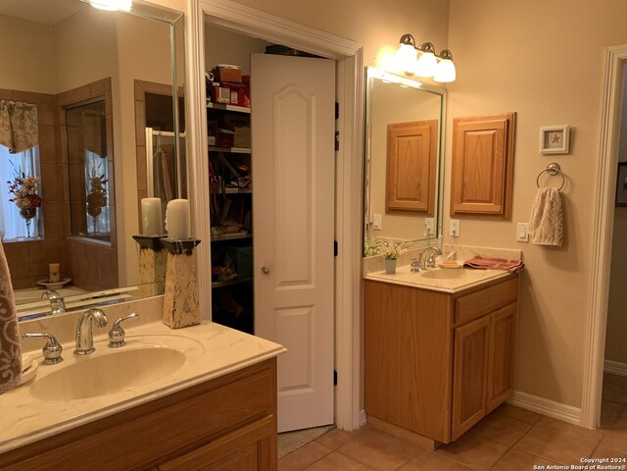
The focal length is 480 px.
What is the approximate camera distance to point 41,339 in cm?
159

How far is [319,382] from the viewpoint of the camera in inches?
111

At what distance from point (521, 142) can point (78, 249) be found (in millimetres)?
2576

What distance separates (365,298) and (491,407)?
1.00 metres

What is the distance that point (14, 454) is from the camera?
42.1 inches

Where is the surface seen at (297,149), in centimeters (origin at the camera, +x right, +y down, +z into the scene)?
(-9, -47, 266)

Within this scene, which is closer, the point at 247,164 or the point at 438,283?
the point at 438,283

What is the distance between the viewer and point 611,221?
273 cm

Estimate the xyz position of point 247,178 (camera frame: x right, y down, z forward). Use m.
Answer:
(-0.44, -0.38, 3.20)

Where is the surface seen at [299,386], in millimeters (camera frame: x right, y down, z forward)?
(-82, 864, 2771)

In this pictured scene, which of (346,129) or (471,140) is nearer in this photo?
(346,129)

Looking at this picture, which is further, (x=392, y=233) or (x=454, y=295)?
(x=392, y=233)

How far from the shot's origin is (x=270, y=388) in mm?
1631

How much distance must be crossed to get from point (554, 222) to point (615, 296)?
1228 mm

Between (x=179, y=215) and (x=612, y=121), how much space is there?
2.38 meters

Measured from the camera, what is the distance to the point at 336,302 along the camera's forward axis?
2.78 metres

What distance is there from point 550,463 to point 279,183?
6.63ft

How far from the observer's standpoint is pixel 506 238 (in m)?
3.12

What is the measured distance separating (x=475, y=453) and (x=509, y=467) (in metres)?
0.18

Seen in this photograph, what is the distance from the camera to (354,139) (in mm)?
2660

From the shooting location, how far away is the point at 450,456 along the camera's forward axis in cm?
254
